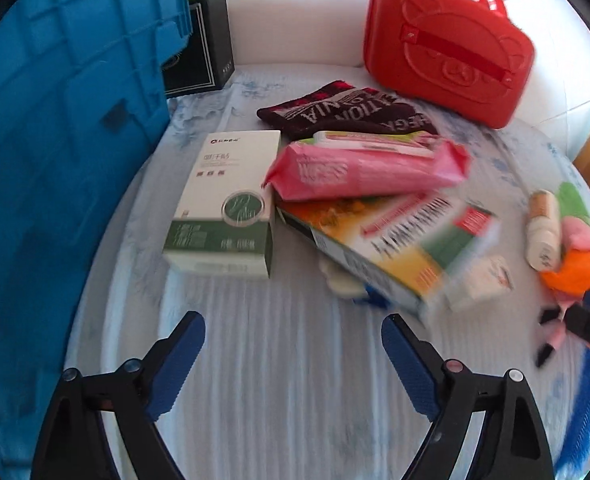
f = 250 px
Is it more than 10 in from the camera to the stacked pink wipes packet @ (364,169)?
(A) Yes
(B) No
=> (B)
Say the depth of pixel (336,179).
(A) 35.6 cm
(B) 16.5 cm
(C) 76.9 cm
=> (B)
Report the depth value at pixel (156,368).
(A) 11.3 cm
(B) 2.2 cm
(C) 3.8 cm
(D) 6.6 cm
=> (D)
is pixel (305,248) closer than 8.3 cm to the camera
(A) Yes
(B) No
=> (B)
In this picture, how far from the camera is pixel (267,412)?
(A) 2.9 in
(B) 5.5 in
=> (B)
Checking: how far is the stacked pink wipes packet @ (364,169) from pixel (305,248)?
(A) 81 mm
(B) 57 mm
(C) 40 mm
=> (A)
